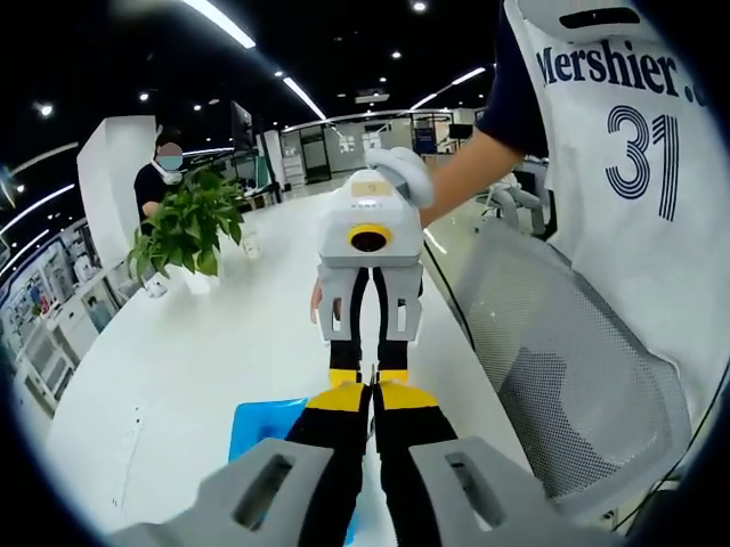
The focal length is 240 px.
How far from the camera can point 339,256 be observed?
17.2 cm

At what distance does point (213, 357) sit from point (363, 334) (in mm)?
290

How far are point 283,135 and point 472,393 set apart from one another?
6.592 meters

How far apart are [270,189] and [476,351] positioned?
182.1cm

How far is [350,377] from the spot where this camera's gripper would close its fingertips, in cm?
5.2

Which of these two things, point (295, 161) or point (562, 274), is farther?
point (295, 161)

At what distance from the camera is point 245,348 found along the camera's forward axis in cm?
38.8

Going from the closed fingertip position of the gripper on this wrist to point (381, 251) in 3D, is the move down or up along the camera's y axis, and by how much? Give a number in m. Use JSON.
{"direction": "up", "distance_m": 0.075}

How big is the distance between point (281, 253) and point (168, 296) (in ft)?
1.486

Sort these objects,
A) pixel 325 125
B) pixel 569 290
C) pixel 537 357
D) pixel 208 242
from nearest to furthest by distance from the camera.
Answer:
pixel 569 290 < pixel 537 357 < pixel 208 242 < pixel 325 125

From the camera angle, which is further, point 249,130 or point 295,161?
point 295,161

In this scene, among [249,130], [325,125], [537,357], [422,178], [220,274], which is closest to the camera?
[422,178]

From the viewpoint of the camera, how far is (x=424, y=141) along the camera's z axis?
17.659 ft

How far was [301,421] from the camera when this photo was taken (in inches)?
2.74

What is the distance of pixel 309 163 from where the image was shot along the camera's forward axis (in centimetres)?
556.3

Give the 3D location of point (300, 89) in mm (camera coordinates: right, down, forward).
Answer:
(-1272, -3487, 3375)

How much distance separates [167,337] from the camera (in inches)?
16.79

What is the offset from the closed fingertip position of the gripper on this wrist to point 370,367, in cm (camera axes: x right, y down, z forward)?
(-0.1, 7.2, 21.1)

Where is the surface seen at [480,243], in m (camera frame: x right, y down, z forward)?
(0.188, -0.055, 0.372)

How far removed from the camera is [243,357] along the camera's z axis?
1.203 ft

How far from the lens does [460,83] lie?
3.702 meters

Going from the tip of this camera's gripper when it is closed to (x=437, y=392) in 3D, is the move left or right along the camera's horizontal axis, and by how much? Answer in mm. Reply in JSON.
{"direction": "right", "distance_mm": 84}

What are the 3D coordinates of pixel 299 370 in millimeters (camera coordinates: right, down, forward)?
(-105, 144, 335)

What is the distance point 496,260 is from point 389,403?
32.8 centimetres

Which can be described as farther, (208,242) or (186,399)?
(208,242)

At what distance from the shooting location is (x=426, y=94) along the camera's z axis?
4.403 m

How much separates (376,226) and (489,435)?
256 millimetres
